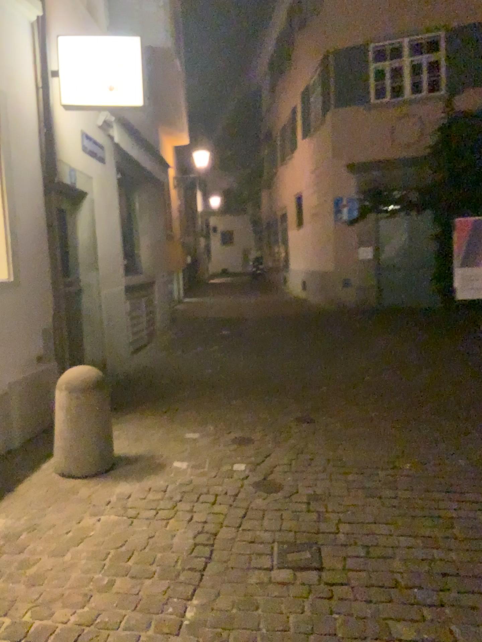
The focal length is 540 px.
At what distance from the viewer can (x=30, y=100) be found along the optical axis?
13.6ft

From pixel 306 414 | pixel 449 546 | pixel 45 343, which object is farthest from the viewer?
pixel 306 414

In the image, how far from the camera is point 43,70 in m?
4.42

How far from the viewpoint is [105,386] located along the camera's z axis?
3627 mm

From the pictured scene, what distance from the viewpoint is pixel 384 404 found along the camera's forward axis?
197 inches

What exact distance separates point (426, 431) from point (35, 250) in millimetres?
3408

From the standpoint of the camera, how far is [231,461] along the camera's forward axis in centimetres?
378

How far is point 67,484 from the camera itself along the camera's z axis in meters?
3.36

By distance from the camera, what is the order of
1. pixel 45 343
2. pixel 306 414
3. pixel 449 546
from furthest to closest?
pixel 306 414 → pixel 45 343 → pixel 449 546

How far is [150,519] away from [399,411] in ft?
8.71

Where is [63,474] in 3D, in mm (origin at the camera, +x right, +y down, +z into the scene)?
(-1140, 1030, 3471)

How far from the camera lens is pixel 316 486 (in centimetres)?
337

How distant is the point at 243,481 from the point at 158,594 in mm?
1204

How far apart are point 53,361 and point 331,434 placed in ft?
7.95

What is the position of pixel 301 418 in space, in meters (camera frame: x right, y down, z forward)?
(0.53, 0.91, 4.68)

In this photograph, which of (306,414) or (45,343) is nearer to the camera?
(45,343)

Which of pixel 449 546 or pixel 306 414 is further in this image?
pixel 306 414

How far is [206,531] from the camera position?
282 cm

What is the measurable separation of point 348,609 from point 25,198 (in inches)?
139

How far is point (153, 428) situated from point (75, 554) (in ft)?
6.09

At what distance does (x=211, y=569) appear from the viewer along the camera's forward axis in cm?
250

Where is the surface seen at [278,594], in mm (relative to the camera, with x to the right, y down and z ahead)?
(166, 1207, 2320)
